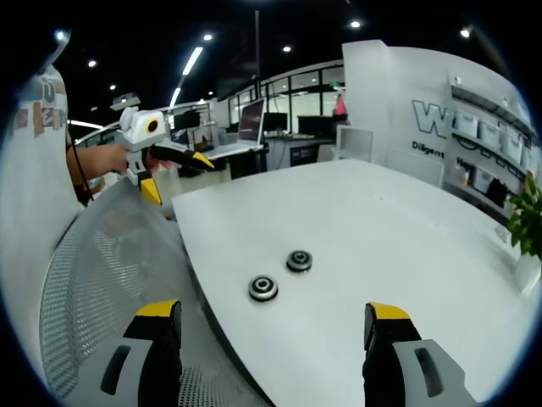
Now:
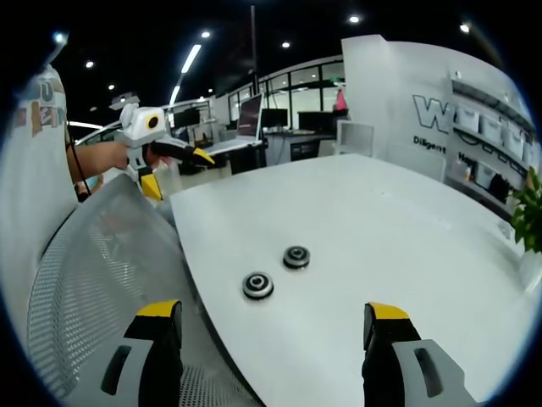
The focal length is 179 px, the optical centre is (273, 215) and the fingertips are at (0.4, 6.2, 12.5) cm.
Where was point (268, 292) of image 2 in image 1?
[273, 294]
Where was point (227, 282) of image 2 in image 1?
[232, 285]
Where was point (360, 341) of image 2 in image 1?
[360, 341]
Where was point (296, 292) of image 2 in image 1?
[300, 296]
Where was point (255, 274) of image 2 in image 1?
[260, 277]
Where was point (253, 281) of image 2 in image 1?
[259, 284]
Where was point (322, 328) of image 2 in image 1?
[324, 329]
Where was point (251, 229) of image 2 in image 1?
[253, 233]
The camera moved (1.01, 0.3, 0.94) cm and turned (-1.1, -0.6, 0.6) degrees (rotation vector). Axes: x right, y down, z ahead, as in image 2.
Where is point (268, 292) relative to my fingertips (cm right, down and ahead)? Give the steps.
Match in image 1: (273, 294)
Lens distortion: small
Without the rotation = (273, 294) rotated by (1.1, 0.6, -0.6) degrees = (276, 290)
Shift in x = 276 − 268 = 8 px, too small to triangulate
Estimated depth ≈ 22.3 cm
Right of the camera ≈ -0.6 cm
Down from the camera ≈ 10.3 cm
From the fingertips = (right, down, depth) − fingertips = (-0.6, 10.3, 22.3) − (0.4, 6.2, 12.5) = (-1.0, 4.1, 9.8) cm
Between the fingers? no
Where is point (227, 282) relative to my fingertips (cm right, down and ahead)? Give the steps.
Match in image 1: (232, 285)
Lens distortion: small
Without the rotation = (232, 285) rotated by (1.1, 0.6, -0.6) degrees = (235, 281)
Shift in x = 235 − 227 = 8 px, too small to triangulate
Estimated depth ≈ 25.4 cm
Right of the camera ≈ -7.0 cm
Down from the camera ≈ 10.3 cm
From the fingertips = (right, down, depth) − fingertips = (-7.0, 10.3, 25.4) − (0.4, 6.2, 12.5) = (-7.4, 4.1, 12.9) cm
Between the fingers? no
